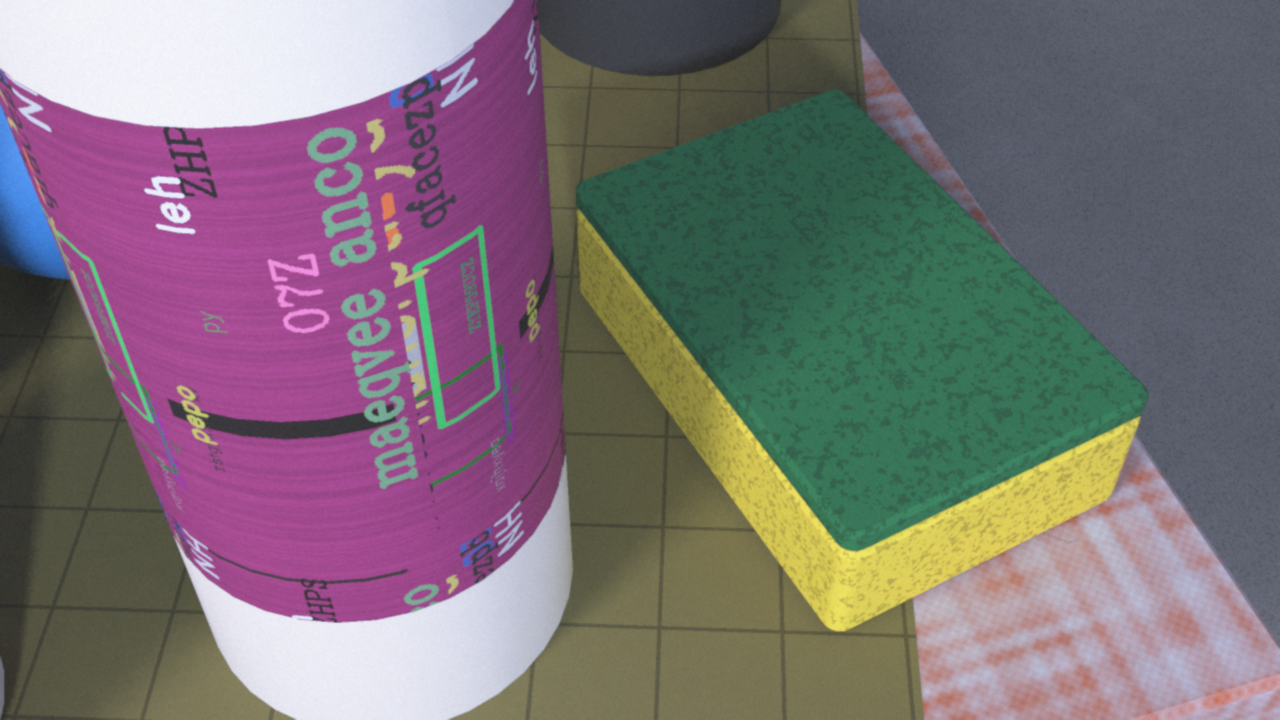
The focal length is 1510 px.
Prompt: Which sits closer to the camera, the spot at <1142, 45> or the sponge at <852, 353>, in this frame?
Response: Pretty sure it's the sponge at <852, 353>.

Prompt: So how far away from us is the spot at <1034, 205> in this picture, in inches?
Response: Approximately 52.0 in.

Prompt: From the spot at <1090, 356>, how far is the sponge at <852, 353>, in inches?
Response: Somewhere around 1.9 in.

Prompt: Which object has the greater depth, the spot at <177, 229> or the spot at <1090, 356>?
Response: The spot at <1090, 356> is farther.

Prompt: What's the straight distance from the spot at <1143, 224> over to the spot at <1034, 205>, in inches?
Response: About 3.7 in.

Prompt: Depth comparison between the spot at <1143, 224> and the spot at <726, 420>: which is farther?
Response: the spot at <1143, 224>

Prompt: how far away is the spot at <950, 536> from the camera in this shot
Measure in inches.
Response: That's 11.8 in.

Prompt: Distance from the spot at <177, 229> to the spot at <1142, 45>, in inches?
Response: 56.0 in or so.

